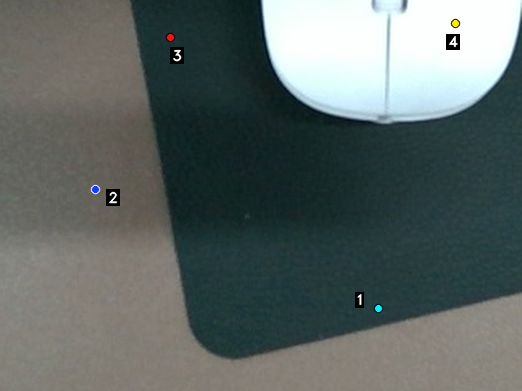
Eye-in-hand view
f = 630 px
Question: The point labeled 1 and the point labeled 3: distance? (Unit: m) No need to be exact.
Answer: 0.08m.

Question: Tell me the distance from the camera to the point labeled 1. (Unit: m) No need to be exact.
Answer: 0.15m.

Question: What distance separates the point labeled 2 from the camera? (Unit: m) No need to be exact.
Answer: 0.16m.

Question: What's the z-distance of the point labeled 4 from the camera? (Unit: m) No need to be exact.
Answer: 0.13m.

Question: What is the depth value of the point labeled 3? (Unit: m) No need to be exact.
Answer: 0.16m.

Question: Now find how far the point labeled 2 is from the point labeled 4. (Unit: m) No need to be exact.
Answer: 0.09m.

